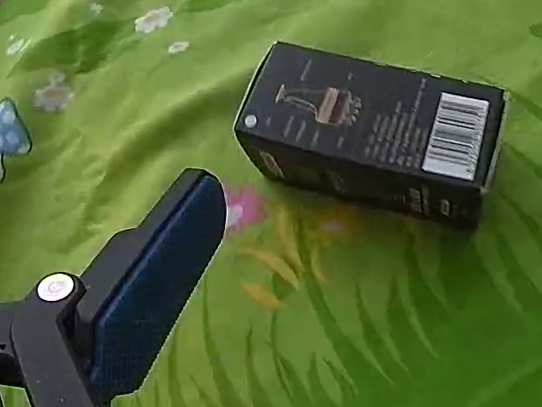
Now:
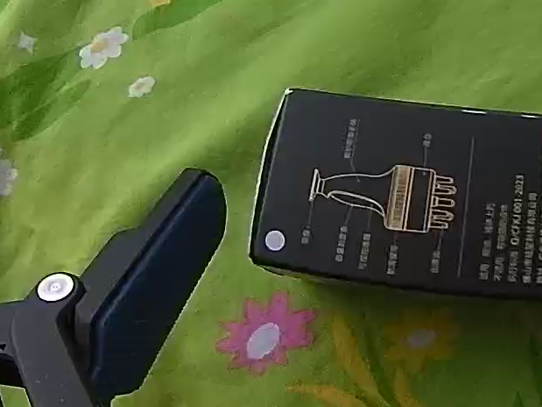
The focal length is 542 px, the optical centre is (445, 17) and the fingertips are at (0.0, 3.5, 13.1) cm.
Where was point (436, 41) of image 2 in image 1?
[382, 39]
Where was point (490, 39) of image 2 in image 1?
[420, 43]
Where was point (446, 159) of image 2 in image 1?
[359, 88]
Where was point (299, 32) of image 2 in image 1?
[293, 23]
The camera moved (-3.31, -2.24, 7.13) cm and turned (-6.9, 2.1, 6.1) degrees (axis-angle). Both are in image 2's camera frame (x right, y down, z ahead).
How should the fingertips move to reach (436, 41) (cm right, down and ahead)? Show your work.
In image 1: (382, 39)
Lens distortion: small
Without the rotation = (382, 39) rotated by (6.9, -2.1, -6.1) degrees = (361, -19)
Disparity in x = 361 - 436 = -75 px
Pixels from centre = 361 - 445 = -84 px
Depth = (focal length * move right - pixels from centre * move ahead) / disparity = (542 * (-3.31) - (-84) * 7.13) / (-75) = (-1794.02 - (-598.92)) / (-75) = -1195.1 / (-75) = 15.9 cm
Right of the camera = (x - centre x) * depth / focal length = (436 - 445) * 15.9 / 542 = -0.3 cm
Down from the camera = (y - centre y) * depth / focal length = (41 - 17) * 15.9 / 542 = 0.7 cm
From the fingertips = (right, down, depth) - fingertips = (-0.3, 0.7, 15.9) - (0.0, 3.5, 13.1) = (-0.3, -2.8, 2.8) cm
Would closing now pinch that exact spot? no
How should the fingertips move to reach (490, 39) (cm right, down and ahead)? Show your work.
In image 1: (420, 43)
Lens distortion: small
Without the rotation = (420, 43) rotated by (6.9, -2.1, -6.1) degrees = (399, -19)
Disparity in x = 399 - 490 = -91 px
Pixels from centre = 399 - 445 = -46 px
Depth = (focal length * move right - pixels from centre * move ahead) / disparity = (542 * (-3.31) - (-46) * 7.13) / (-91) = (-1794.02 - (-327.98)) / (-91) = -1466.04 / (-91) = 16.1 cm
Right of the camera = (x - centre x) * depth / focal length = (490 - 445) * 16.1 / 542 = 1.3 cm
Down from the camera = (y - centre y) * depth / focal length = (39 - 17) * 16.1 / 542 = 0.7 cm
From the fingertips = (right, down, depth) - fingertips = (1.3, 0.7, 16.1) - (0.0, 3.5, 13.1) = (1.3, -2.8, 3.0) cm
Would closing now pinch that exact spot? no
